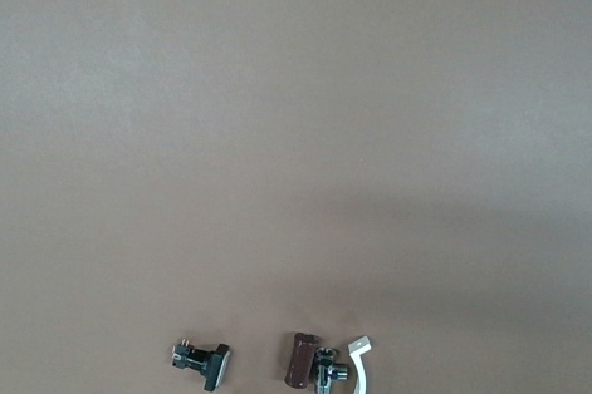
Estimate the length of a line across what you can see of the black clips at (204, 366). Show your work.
True span ≈ 6.4 cm
Edge pixels: (172, 363), (225, 369)
Apparent span = √((225 − 172)² + (369 − 363)²) = 53 px
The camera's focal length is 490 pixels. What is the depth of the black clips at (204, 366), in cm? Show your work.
Distance = focal length × true span ÷ apparent span = 490 × 6.4 ÷ 53 = 59.2 cm
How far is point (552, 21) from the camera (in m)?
0.496
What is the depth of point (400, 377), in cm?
60.0
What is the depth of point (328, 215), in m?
0.549
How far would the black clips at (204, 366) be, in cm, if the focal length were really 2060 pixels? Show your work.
Distance = focal length × true span ÷ apparent span = 2060 × 6.4 ÷ 53 = 248.8 cm
